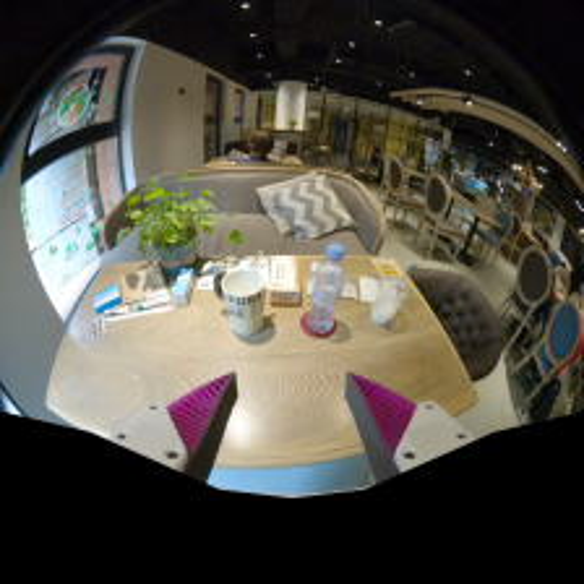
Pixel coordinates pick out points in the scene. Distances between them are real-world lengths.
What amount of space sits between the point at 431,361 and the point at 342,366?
0.24 metres

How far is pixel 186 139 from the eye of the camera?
2.19 m

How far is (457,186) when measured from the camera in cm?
469.8

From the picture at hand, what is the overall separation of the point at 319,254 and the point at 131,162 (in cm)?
170.2

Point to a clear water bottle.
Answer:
[324,288]

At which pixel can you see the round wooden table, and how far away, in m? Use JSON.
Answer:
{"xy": [288, 379], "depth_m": 0.436}

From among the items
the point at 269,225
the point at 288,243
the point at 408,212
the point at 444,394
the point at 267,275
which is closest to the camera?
the point at 444,394

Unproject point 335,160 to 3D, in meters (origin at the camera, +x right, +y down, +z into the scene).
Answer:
(1.120, -3.518, 5.357)

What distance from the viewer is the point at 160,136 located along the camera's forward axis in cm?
157.2

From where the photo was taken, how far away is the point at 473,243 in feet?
9.88

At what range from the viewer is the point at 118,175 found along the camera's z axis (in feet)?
4.13

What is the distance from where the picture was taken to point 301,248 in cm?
125.2

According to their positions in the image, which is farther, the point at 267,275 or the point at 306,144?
the point at 306,144

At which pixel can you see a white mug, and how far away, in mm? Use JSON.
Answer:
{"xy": [243, 301], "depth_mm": 431}

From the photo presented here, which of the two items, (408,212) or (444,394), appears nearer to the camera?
(444,394)

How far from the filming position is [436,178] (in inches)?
73.85

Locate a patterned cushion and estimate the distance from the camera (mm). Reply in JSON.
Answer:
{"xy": [303, 204], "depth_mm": 1308}

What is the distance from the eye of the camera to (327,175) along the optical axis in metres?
1.46

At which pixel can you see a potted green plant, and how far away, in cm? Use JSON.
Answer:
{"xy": [173, 228], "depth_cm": 52.6}

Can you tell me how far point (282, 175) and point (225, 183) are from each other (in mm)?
402

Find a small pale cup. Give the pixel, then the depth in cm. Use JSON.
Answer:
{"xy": [387, 298], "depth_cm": 51.0}

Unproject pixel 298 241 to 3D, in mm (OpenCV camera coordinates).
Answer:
(29, -287, 1302)

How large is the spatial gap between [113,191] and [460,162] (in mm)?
7872
